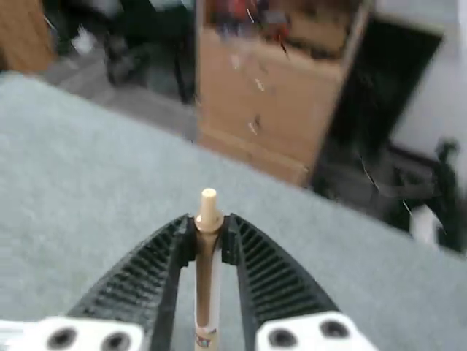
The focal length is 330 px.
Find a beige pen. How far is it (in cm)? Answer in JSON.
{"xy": [208, 212], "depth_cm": 12.9}
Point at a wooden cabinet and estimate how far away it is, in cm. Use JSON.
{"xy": [277, 88], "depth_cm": 121.4}
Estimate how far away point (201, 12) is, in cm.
115.2
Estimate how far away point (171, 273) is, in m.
0.100
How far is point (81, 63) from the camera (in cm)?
216.5
